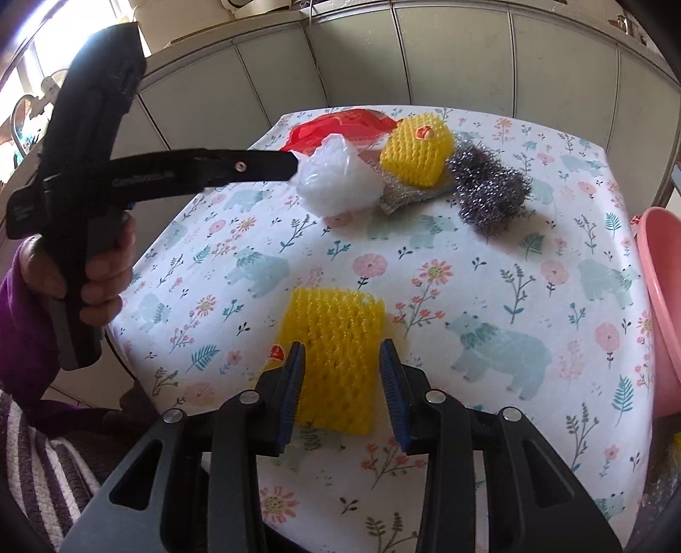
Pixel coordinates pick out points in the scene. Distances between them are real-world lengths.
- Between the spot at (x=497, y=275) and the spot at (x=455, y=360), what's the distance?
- 6 cm
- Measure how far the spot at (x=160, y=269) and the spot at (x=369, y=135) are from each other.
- 26 cm
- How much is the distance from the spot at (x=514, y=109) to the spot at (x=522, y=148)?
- 70 cm
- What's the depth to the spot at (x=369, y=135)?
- 22 cm
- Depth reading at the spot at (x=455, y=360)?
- 12 cm
